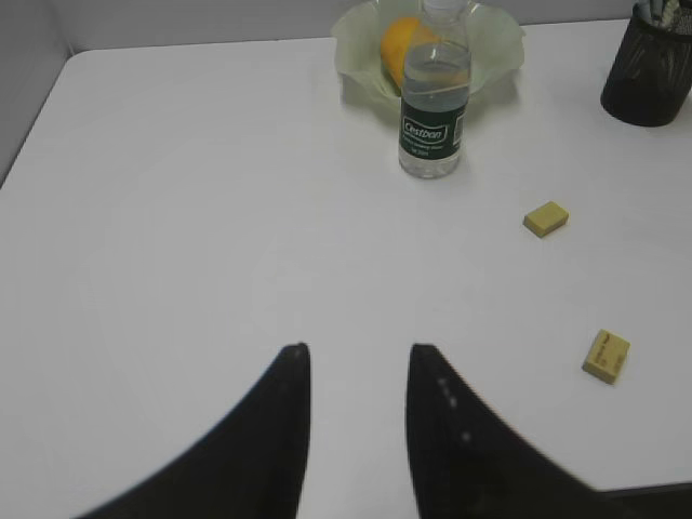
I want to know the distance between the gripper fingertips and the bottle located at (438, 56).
around 0.360 m
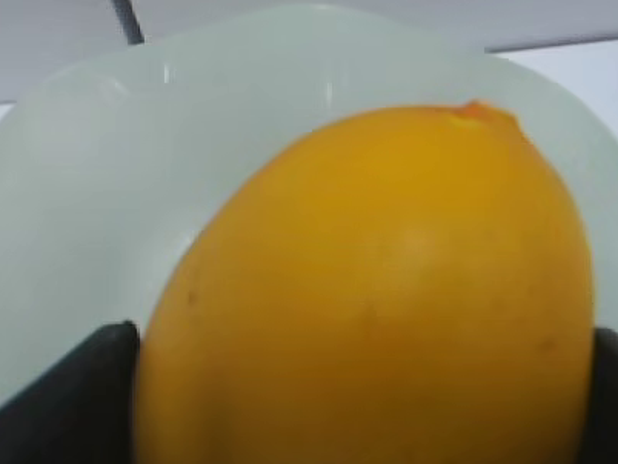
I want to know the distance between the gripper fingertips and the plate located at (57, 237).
around 0.089 m
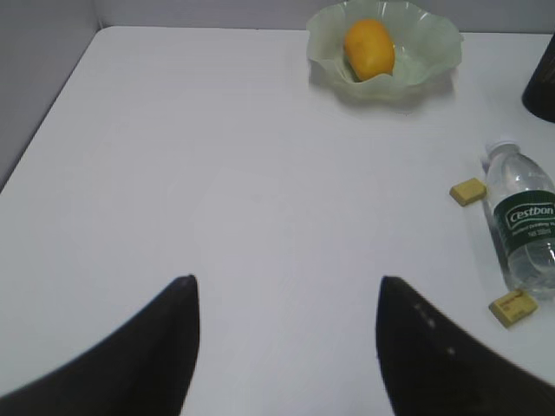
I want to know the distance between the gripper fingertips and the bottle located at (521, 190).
around 0.353 m
